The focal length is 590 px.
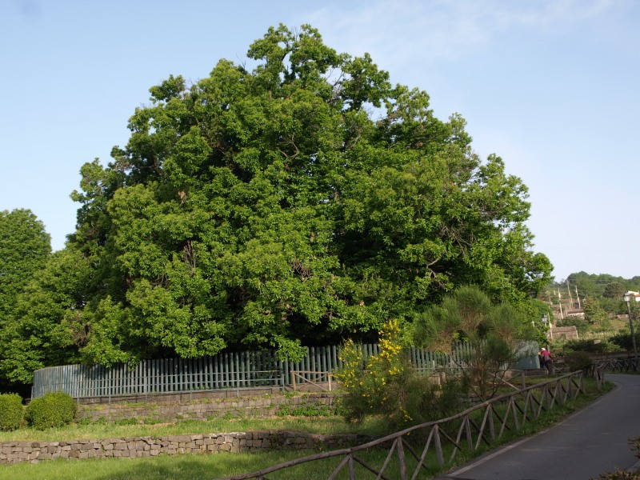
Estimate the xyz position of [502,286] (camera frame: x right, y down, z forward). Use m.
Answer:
(6.87, 1.77, 22.12)

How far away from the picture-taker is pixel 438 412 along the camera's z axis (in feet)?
44.6

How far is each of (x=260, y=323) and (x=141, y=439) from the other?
22.4 feet

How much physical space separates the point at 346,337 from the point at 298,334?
197 centimetres

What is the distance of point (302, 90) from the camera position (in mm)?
24656

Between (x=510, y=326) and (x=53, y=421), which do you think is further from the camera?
(x=53, y=421)

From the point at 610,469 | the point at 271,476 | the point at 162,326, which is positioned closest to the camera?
the point at 610,469

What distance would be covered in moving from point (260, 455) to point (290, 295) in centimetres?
690

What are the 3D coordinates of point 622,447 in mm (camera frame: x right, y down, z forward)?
(5974, 4096, 11562)

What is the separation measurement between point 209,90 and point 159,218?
628 cm

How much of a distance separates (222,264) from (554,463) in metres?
13.8

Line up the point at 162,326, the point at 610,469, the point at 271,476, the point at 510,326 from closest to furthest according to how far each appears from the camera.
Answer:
the point at 610,469
the point at 271,476
the point at 510,326
the point at 162,326

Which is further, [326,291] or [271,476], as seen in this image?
[326,291]

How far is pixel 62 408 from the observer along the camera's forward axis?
73.5 ft

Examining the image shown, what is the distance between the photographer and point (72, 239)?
3369 centimetres

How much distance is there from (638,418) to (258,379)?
13430 millimetres

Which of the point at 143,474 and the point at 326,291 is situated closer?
the point at 143,474

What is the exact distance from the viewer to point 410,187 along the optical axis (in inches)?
821

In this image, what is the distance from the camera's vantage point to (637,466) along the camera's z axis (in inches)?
384

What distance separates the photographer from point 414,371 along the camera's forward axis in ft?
46.3

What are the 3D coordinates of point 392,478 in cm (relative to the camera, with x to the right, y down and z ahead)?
(131, 429, 1057)

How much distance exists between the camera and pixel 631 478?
21.4 ft

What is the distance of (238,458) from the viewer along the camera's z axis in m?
14.4
